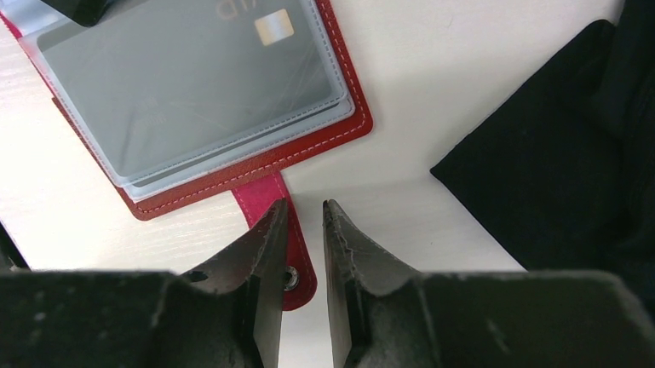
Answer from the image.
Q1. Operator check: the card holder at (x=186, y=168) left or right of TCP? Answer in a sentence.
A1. The side of the gripper that the card holder at (x=186, y=168) is on is the left.

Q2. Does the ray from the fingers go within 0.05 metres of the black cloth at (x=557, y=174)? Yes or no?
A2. No.

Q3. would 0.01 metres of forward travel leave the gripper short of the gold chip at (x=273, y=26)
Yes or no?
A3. Yes.

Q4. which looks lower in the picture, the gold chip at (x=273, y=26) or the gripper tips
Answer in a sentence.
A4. In the picture, the gripper tips appear lower than the gold chip at (x=273, y=26).

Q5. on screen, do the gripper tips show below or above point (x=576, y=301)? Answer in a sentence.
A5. The gripper tips appear above point (x=576, y=301) in the image.

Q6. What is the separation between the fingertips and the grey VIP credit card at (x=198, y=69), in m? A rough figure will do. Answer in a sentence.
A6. The distance separating the grey VIP credit card at (x=198, y=69) from the fingertips is 0.07 metres.

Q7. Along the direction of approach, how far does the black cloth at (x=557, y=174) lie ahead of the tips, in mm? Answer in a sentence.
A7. Along where the gripper points, the separation between its tips and the black cloth at (x=557, y=174) is 5 millimetres.

